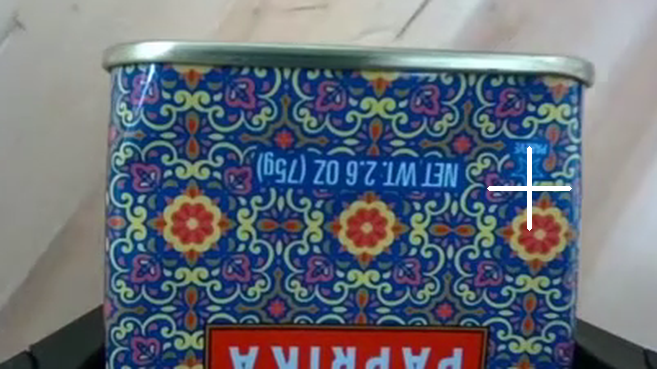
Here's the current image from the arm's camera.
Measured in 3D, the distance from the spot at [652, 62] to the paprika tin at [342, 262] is 13.9cm.
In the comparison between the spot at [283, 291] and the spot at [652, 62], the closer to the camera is the spot at [283, 291].
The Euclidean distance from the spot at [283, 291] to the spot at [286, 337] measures 0.6cm.
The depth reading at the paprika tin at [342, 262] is 6.7cm.
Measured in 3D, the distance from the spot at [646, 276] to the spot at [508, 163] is 12.4cm.
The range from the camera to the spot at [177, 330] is 6.4cm.
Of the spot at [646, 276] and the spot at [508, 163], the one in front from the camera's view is the spot at [508, 163].
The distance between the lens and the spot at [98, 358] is 6.9cm.
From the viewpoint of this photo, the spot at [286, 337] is 6.6cm away.
